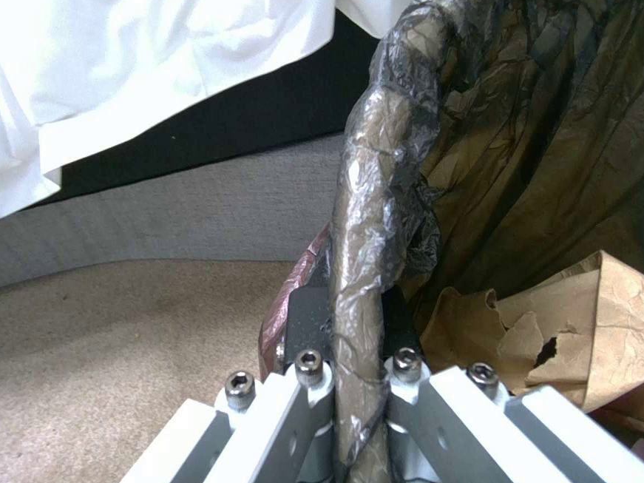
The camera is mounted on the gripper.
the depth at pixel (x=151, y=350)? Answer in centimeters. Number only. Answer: 56.1
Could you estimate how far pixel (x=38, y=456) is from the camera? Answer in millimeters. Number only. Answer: 486
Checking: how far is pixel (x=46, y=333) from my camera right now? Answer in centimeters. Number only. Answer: 60.2
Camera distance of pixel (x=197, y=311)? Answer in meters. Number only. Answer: 0.594
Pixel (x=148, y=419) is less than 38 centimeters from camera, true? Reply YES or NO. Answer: NO
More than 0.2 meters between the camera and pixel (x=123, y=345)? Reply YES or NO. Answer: YES
